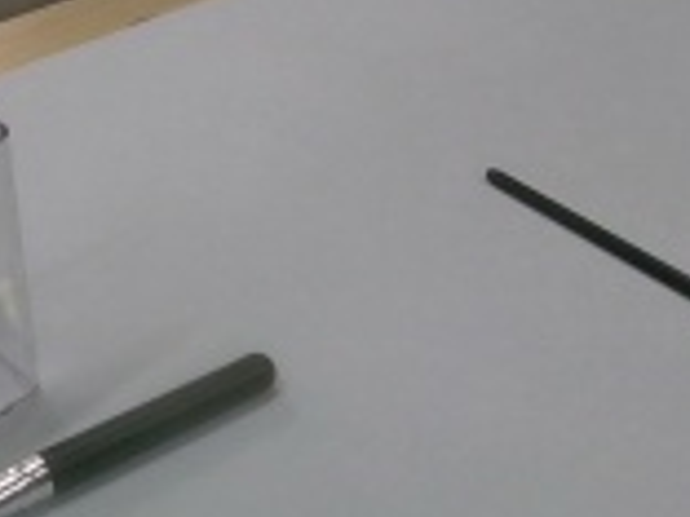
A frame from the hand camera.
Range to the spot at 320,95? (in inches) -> 17.5 inches
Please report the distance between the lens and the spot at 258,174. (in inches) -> 15.1 inches
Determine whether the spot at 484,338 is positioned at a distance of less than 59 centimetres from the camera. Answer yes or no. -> yes
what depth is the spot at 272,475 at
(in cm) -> 25.6 centimetres
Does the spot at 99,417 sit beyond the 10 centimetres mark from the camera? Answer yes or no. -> yes
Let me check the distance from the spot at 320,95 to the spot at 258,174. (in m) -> 0.077 metres
